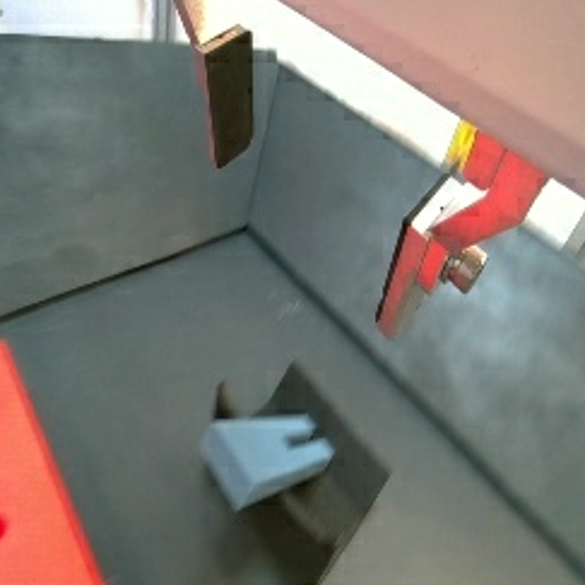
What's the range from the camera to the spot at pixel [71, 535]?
22.0 cm

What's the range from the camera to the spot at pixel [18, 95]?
37.3 cm

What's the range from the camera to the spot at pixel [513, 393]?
41.0 cm

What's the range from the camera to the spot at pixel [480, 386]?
42.1 cm

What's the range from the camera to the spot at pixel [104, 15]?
86.8 cm

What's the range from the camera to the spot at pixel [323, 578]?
28.9 cm

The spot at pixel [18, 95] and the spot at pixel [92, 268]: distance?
14.9 cm

